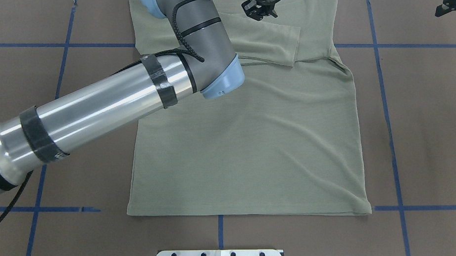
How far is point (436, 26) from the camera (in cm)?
92.8
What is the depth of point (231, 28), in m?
0.904
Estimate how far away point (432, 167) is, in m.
0.793
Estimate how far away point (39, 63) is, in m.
0.875
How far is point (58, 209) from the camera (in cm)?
75.6
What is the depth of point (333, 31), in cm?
90.7
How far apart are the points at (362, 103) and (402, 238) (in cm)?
30.8
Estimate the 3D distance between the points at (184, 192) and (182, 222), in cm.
6.1
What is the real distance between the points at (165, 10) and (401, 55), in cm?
65.7
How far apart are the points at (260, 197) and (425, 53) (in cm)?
56.6
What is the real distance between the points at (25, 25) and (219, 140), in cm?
60.0
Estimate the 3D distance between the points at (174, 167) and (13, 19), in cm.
59.8
